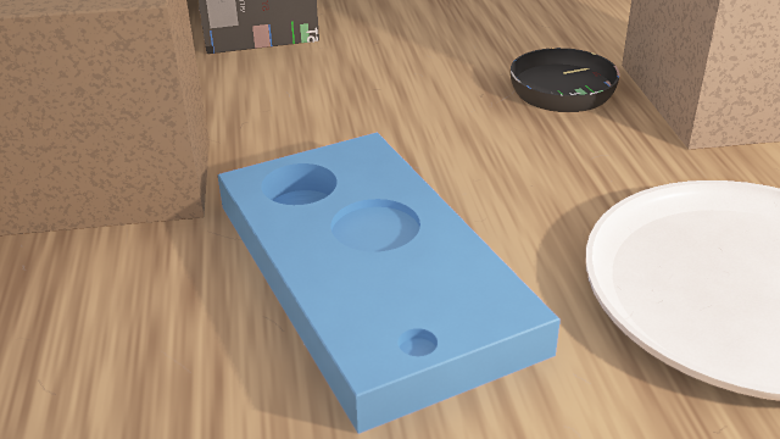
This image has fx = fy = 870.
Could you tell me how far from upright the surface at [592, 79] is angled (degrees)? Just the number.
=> 90
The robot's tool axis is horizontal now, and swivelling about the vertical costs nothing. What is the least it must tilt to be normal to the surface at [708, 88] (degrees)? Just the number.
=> 0
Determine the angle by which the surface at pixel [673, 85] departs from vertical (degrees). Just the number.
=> 0
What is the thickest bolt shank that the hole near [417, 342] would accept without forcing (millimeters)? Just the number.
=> 14
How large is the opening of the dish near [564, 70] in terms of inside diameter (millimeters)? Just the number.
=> 57
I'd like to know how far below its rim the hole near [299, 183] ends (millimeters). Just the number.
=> 15
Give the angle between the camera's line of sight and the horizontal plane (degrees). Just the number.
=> 36
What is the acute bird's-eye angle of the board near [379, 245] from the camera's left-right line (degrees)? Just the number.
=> 64
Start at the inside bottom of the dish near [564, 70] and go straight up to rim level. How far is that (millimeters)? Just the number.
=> 9
